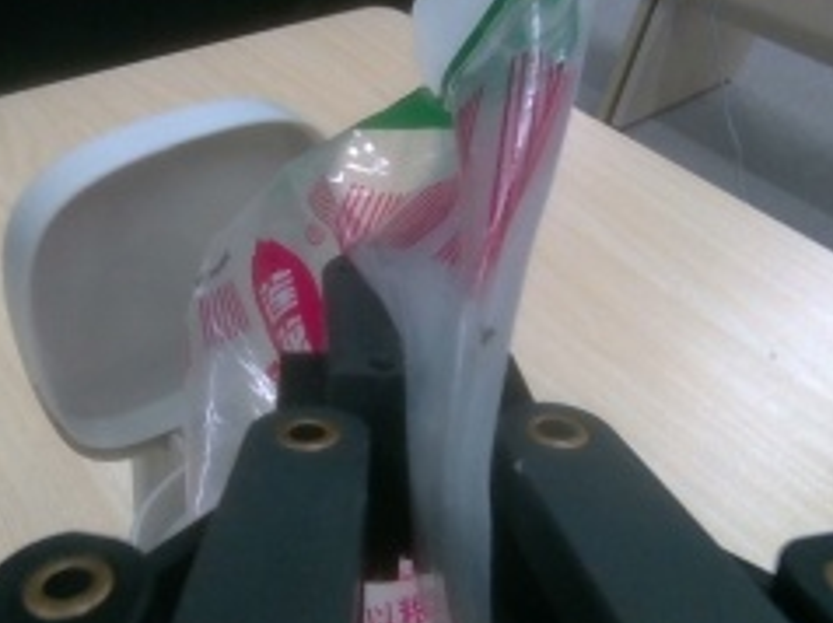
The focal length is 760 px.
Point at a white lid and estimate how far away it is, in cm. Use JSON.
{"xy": [120, 211], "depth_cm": 14.0}
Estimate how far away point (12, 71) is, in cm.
51.4
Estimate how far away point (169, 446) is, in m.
0.178
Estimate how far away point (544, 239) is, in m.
0.420
